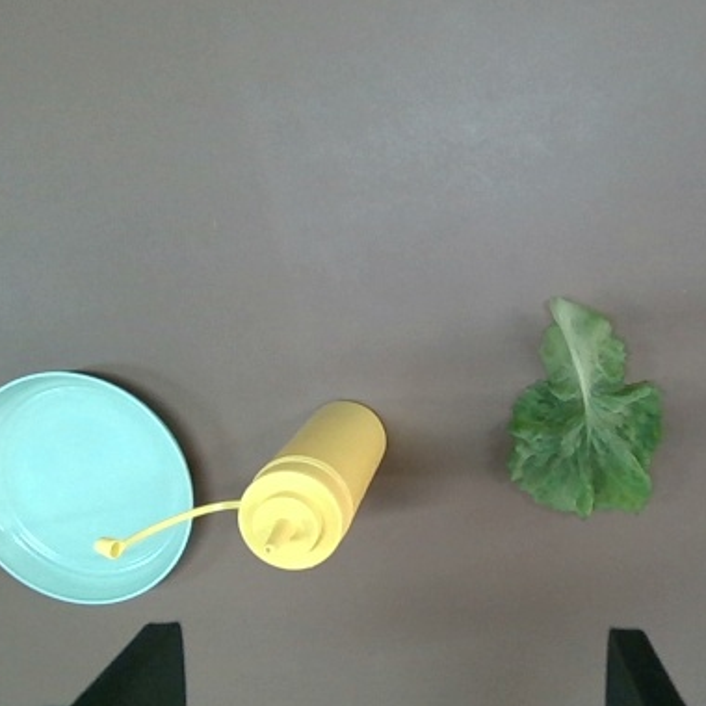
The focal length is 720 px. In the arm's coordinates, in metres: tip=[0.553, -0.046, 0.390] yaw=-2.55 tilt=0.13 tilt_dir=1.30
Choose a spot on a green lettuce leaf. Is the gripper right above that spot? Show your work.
Green lettuce leaf: at (584, 430)
Going straight down, the gripper lands at: (480, 359)
Error right in the image ~ 0.077 m
Error up in the image ~ -0.050 m
Image right, in the arm's axes = (cos(yaw), sin(yaw)) = (cos(-2.55), sin(-2.55)) = (-0.830, -0.558)
Image up, in the arm's axes = (-sin(yaw), cos(yaw)) = (0.558, -0.830)
Move = error right * image right + error up * image up = 0.077 * (-0.830, -0.558) + (-0.050) * (0.558, -0.830) = (-0.092, -0.001) m
Goal = tip + move = (0.553, -0.046) + (-0.092, -0.001) = (0.461, -0.047) m
Length of the move = sqrt((-0.092)**2 + (-0.001)**2) = 0.092 m
Lined up (within 0.02 m)? 0.092 >= 0.02, so no
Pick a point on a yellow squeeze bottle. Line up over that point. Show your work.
Yellow squeeze bottle: at (300, 504)
Going straight down, the gripper lands at: (480, 359)
Error right in the image ~ -0.093 m
Error up in the image ~ -0.053 m
Image right, in the arm's axes = (cos(yaw), sin(yaw)) = (cos(-2.55), sin(-2.55)) = (-0.830, -0.558)
Image up, in the arm's axes = (-sin(yaw), cos(yaw)) = (0.558, -0.830)
Move = error right * image right + error up * image up = -0.093 * (-0.830, -0.558) + (-0.053) * (0.558, -0.830) = (0.048, 0.096) m
Goal = tip + move = (0.553, -0.046) + (0.048, 0.096) = (0.601, 0.050) m
Length of the move = sqrt(0.048**2 + 0.096**2) = 0.107 m
Lined up before the move (within 0.02 m)? 0.107 >= 0.02, so no
